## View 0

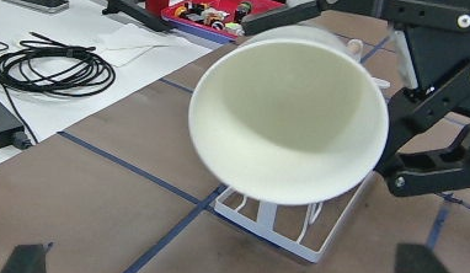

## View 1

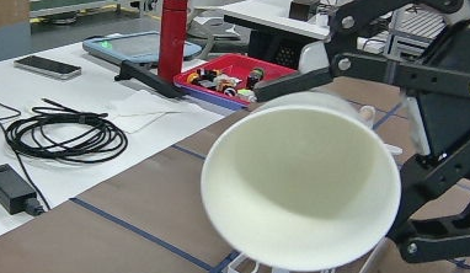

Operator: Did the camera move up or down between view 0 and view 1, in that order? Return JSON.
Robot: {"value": "up"}
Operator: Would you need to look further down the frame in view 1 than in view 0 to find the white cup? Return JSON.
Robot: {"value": "yes"}
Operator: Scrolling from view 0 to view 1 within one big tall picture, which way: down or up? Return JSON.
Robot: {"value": "up"}
